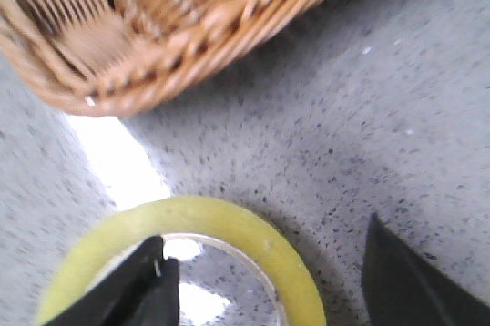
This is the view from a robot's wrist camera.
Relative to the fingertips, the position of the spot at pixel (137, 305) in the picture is lower.
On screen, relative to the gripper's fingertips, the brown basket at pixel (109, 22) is higher.
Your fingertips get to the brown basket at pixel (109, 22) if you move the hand 7 cm to the left, 5 cm up and 11 cm forward.
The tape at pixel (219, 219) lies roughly 6 cm from the fingertips.
